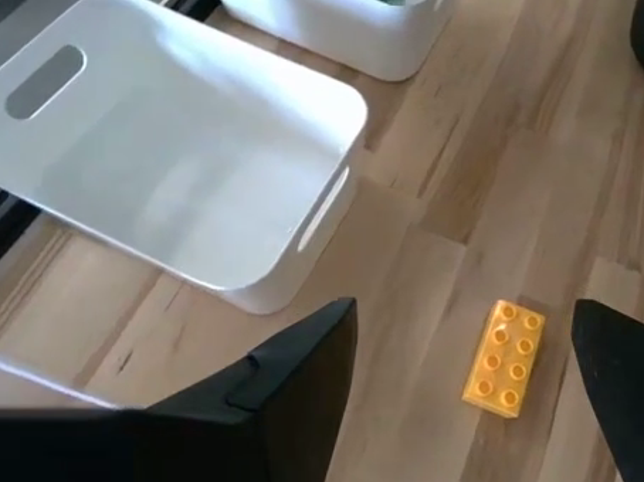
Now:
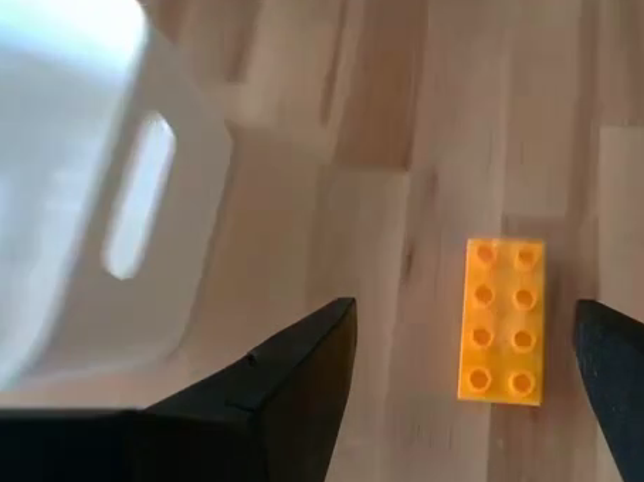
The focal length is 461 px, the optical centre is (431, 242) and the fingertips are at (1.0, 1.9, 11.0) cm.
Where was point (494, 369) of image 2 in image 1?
[495, 384]
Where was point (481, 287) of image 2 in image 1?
[500, 330]
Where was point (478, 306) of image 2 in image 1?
[495, 342]
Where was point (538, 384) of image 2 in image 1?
[519, 402]
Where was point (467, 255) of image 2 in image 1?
[496, 309]
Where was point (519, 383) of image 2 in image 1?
[508, 398]
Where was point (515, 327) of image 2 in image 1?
[514, 362]
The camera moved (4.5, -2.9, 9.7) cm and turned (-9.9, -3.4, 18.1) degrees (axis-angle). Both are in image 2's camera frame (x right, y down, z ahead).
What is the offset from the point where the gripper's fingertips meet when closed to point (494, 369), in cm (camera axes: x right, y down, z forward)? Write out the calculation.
Same point in image 1: (495, 384)
Lens distortion: small
Corrected for the turn = (495, 384) rotated by (9.9, 3.4, -18.1) degrees = (548, 273)
Disparity in y = 273 − 369 = -96 px
Pixels from centre = 273 − 242 = 31 px
Depth = (focal length × move down − pixels from centre × move ahead) / disparity = (461 × (-2.9) − 31 × 9.7) / (-96) = (-1336.9 − 300.7) / (-96) = -1637.6 / (-96) = 17.1 cm
Right of the camera = (x − centre x) × depth / focal length = (494 − 431) × 17.1 / 461 = 2.3 cm
Down from the camera = (y − centre y) × depth / focal length = (369 − 242) × 17.1 / 461 = 4.7 cm
From the fingertips = (right, down, depth) − fingertips = (2.3, 4.7, 17.1) − (1.0, 1.9, 11.0) = (1.3, 2.8, 6.1) cm
Is that point where the fingertips would close? no
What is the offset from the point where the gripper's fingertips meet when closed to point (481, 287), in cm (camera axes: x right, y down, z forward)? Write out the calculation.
Same point in image 1: (500, 330)
Lens distortion: small
Corrected for the turn = (500, 330) rotated by (9.9, 3.4, -18.1) degrees = (538, 221)
Disparity in y = 221 − 287 = -66 px
Pixels from centre = 221 − 242 = -21 px
Depth = (focal length × move down − pixels from centre × move ahead) / disparity = (461 × (-2.9) − (-21) × 9.7) / (-66) = (-1336.9 − (-203.7)) / (-66) = -1133.2 / (-66) = 17.2 cm
Right of the camera = (x − centre x) × depth / focal length = (481 − 431) × 17.2 / 461 = 1.9 cm
Down from the camera = (y − centre y) × depth / focal length = (287 − 242) × 17.2 / 461 = 1.7 cm
From the fingertips = (right, down, depth) − fingertips = (1.9, 1.7, 17.2) − (1.0, 1.9, 11.0) = (0.9, -0.2, 6.2) cm
Is that point where the fingertips would close? no
